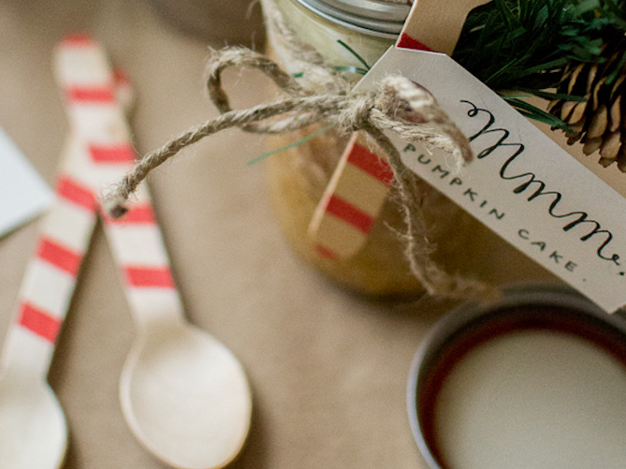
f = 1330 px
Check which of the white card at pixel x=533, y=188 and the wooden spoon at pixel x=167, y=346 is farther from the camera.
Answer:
the wooden spoon
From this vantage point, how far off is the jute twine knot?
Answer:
about 29 cm
